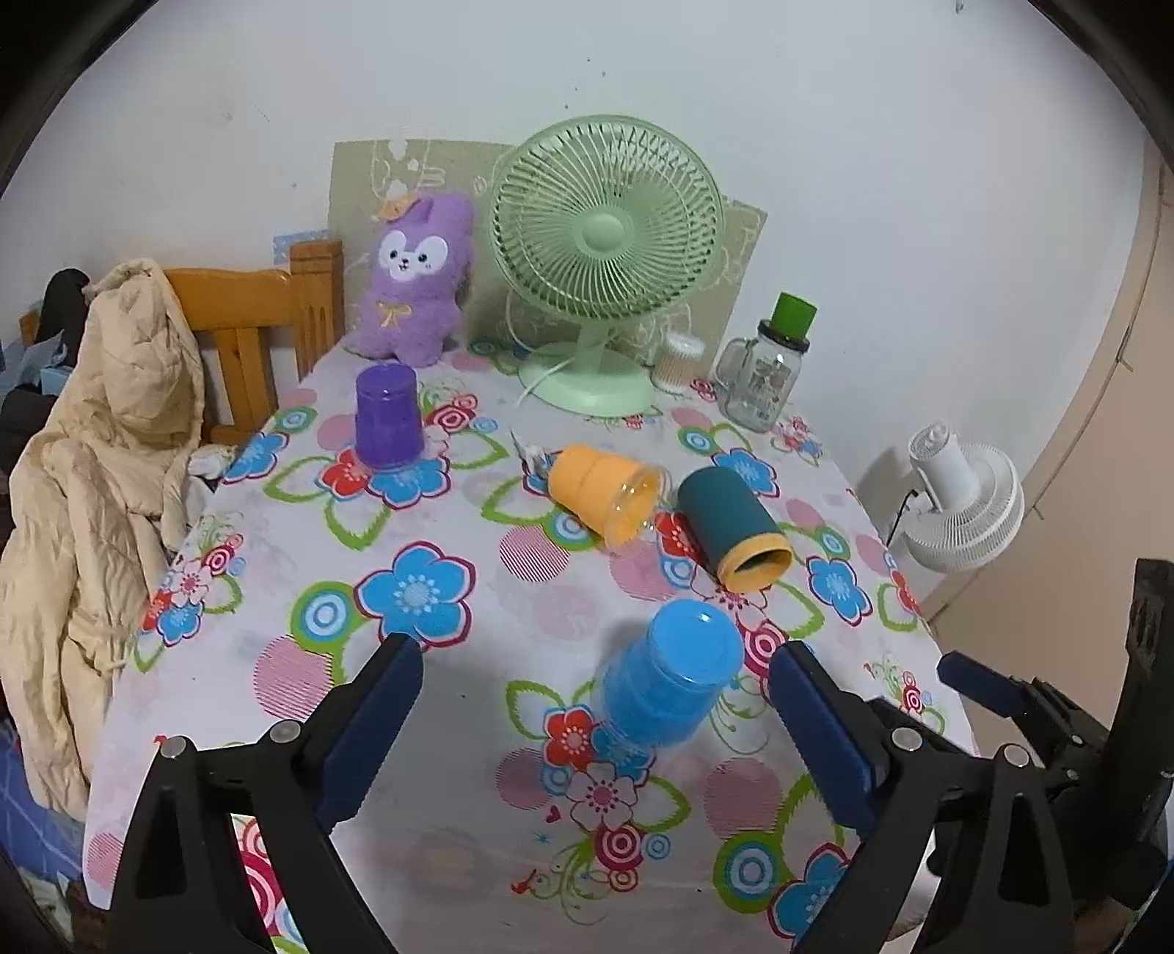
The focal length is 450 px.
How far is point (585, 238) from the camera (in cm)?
33.9
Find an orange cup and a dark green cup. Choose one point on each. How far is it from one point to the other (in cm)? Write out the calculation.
Orange cup: pixel (606, 496), depth: about 33.0 cm
Dark green cup: pixel (734, 529), depth: about 34.1 cm
Offset across the image: about 10.4 cm
Depth offset = 34.1 - 33.0 = 1.1 cm
Distance = sqrt(offset across the image^2 + depth offset^2) = sqrt(10.4^2 + 1.1^2) = 10.5 cm
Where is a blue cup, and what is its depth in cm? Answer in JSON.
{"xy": [665, 679], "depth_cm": 21.0}
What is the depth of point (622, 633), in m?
0.309
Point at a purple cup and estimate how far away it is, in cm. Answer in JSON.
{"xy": [387, 419], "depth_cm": 34.2}
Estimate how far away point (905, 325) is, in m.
0.613
